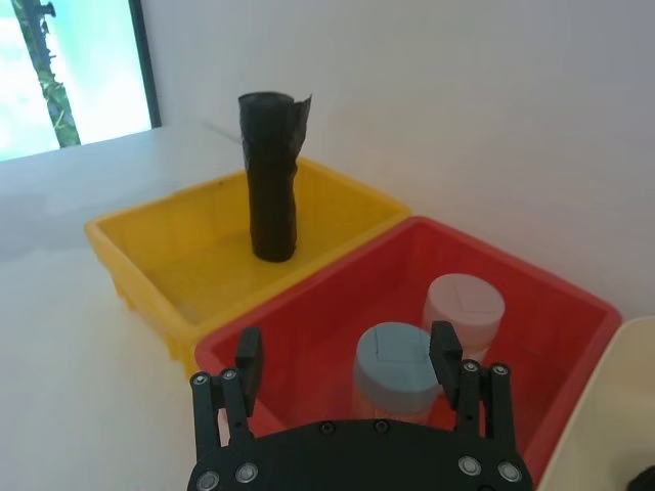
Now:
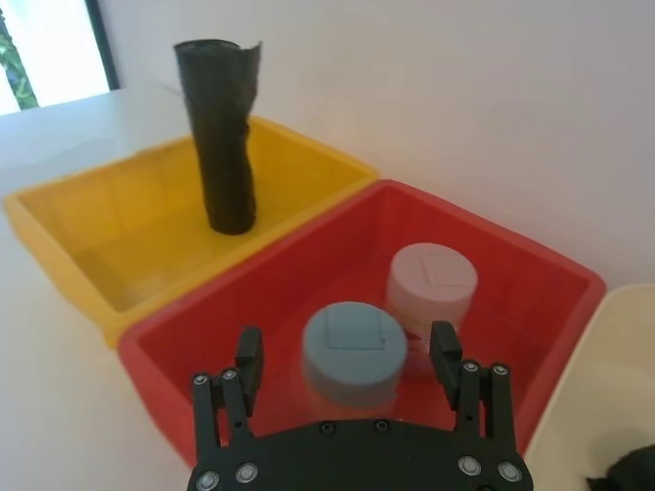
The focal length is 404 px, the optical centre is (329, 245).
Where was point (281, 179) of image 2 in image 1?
[318, 212]
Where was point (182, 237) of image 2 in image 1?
[230, 263]
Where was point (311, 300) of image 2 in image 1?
[349, 323]
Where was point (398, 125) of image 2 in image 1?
[427, 166]
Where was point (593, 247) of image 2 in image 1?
[609, 281]
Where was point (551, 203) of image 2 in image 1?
[569, 240]
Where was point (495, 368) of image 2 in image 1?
on the gripper
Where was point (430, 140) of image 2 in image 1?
[456, 181]
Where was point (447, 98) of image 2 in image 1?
[473, 144]
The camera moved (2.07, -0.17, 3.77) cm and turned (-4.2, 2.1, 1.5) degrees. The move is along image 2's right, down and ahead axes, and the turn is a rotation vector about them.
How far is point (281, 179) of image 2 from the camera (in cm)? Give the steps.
In image 1: (318, 212)
Lens distortion: small
Without the rotation = (318, 212) rotated by (4.2, -2.1, -1.5) degrees = (302, 182)
Disparity in x = 302 − 281 = 21 px
Pixels from centre = 302 − 329 = -27 px
Depth = (focal length × move right − pixels from centre × move ahead) ÷ disparity = (404 × 2.07 − (-27) × 3.77) ÷ 21 = (836.28 − (-101.79)) ÷ 21 = 938.07 ÷ 21 = 44.7 cm
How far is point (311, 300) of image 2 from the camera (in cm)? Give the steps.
In image 1: (349, 323)
Lens distortion: small
Without the rotation = (349, 323) rotated by (4.2, -2.1, -1.5) degrees = (336, 292)
Disparity in x = 336 − 311 = 25 px
Pixels from centre = 336 − 329 = 7 px
Depth = (focal length × move right − pixels from centre × move ahead) ÷ disparity = (404 × 2.07 − 7 × 3.77) ÷ 25 = (836.28 − 26.39) ÷ 25 = 809.89 ÷ 25 = 32.4 cm
